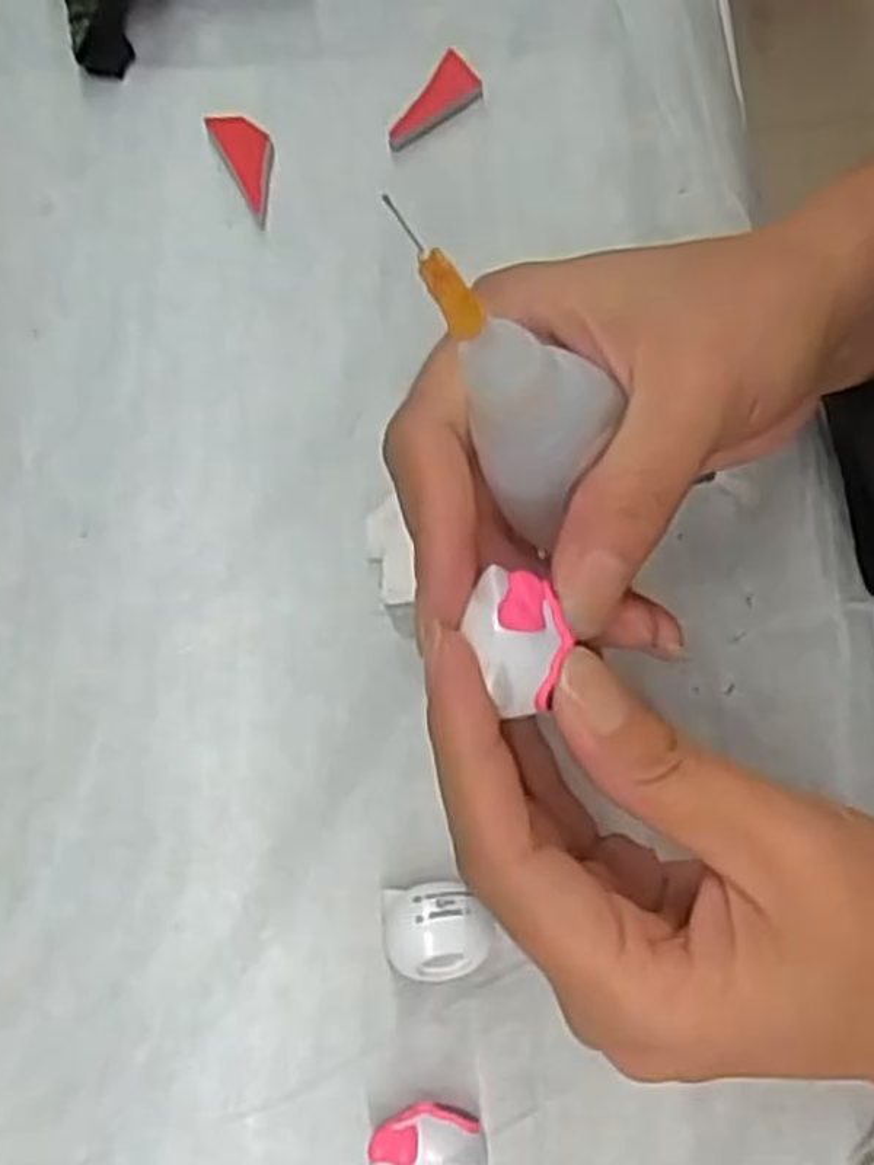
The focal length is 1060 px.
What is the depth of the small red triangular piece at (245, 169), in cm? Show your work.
Opposite edges: (205, 117), (264, 224)
True span: about 3.7 cm
Span in the image = sqrt((264 - 205)^2 + (224 - 117)^2) = 122 px
Depth = focal length * true span / span in the image = 1060 * 3.7 / 122 = 32.1 cm
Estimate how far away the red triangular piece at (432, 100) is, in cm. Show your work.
Opposite edges: (463, 57), (394, 152)
True span: about 3.5 cm
Span in the image = sqrt((463 - 394)^2 + (152 - 57)^2) = 117 px
Depth = focal length * true span / span in the image = 1060 * 3.5 / 117 = 31.7 cm
